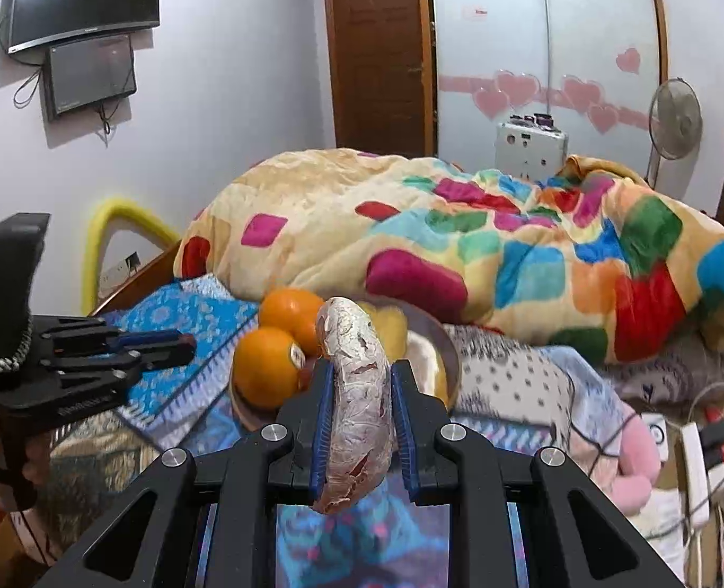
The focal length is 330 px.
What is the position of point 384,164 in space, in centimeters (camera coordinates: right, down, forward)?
(6.9, -39.2, 93.6)

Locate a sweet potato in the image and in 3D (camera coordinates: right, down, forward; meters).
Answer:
(360, 417), at (0.000, 0.042, 0.106)

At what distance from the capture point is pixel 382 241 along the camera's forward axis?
0.497 m

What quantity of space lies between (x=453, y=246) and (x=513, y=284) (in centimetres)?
12.3

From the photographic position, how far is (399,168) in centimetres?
89.5

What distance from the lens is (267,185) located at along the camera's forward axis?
0.731 meters

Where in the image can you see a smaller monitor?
(91,75)

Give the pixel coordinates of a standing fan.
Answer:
(676, 120)

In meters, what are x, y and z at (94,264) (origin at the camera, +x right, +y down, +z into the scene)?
(-1.059, -0.113, 0.977)

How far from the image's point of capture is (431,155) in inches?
73.56

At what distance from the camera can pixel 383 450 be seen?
0.350ft

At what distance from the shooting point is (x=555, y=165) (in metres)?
1.309

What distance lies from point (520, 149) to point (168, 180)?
5.596ft

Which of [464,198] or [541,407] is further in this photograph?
[464,198]

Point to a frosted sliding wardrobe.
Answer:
[543,30]

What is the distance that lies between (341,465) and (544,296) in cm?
44.8

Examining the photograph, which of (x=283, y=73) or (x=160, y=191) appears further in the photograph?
(x=283, y=73)

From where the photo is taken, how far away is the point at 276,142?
2.044 m

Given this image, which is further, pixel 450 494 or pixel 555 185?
pixel 555 185

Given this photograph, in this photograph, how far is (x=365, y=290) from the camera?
0.490m

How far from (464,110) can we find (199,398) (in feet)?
6.558
